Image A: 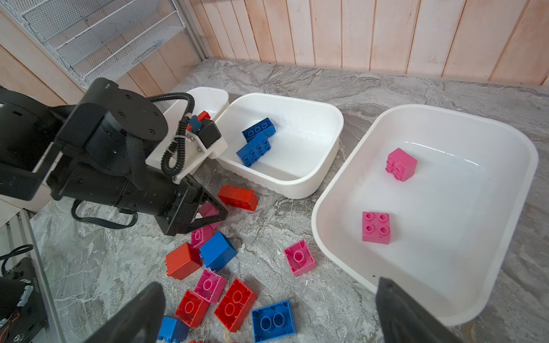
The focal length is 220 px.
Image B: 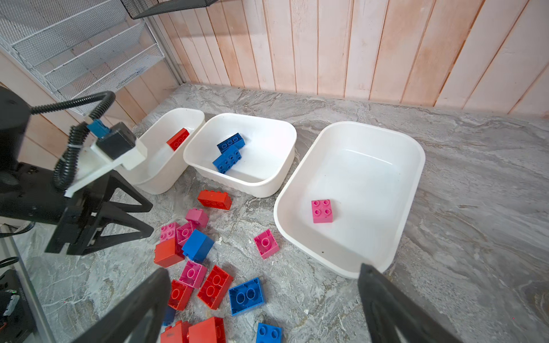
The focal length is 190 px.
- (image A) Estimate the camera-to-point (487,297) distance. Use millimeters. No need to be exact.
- Around 183 millimetres.
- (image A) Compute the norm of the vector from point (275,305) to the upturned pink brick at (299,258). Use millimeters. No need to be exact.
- Around 61 millimetres.
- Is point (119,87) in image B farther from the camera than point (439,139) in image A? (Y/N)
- Y.
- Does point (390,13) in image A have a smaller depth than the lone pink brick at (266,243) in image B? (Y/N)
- N.
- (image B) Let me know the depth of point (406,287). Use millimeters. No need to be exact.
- Around 256 millimetres.
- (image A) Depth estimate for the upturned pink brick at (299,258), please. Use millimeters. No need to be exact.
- Around 292 millimetres.
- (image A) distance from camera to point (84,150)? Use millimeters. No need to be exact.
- Around 190 millimetres.
